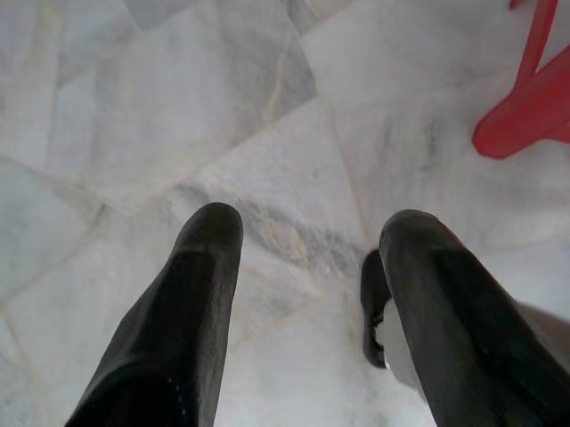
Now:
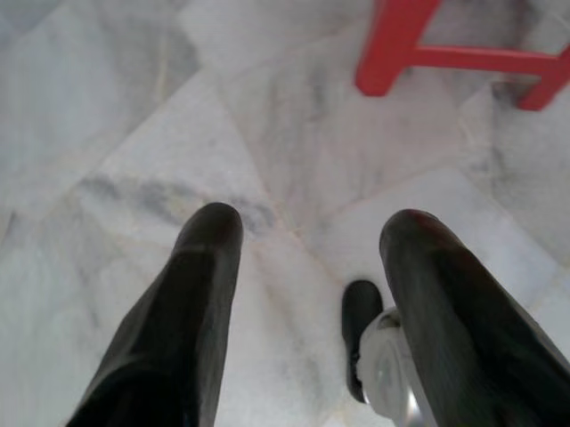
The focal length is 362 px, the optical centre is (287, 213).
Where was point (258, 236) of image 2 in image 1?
[348, 277]
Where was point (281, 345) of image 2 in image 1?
[354, 395]
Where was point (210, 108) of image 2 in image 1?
[319, 137]
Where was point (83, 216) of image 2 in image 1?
[172, 221]
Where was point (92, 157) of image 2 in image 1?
[191, 163]
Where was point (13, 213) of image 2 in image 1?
[103, 204]
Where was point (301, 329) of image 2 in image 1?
[377, 383]
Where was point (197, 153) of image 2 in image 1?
[298, 180]
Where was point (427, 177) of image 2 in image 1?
[533, 252]
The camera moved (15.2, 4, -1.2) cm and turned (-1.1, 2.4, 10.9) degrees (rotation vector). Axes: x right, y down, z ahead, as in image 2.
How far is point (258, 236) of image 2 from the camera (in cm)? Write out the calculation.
In image 1: (348, 277)
Lens distortion: small
Corrected for the turn = (348, 277) rotated by (1.1, -2.4, -10.9) degrees = (343, 258)
Parallax in x = 343 - 258 = 85 px
Pixels from centre = 343 - 287 = 56 px
Depth = (focal length * move right - pixels from centre * move ahead) / parallax = (362 * 15.2 - 56 * (-1.2)) / 85 = (5502.4 - (-67.2)) / 85 = 5569.6 / 85 = 65.5 cm
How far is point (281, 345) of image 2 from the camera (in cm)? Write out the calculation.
In image 1: (354, 395)
Lens distortion: small
Corrected for the turn = (354, 395) rotated by (1.1, -2.4, -10.9) degrees = (370, 371)
Parallax in x = 370 - 281 = 89 px
Pixels from centre = 370 - 287 = 83 px
Depth = (focal length * move right - pixels from centre * move ahead) / parallax = (362 * 15.2 - 83 * (-1.2)) / 89 = (5502.4 - (-99.6)) / 89 = 5602 / 89 = 62.9 cm
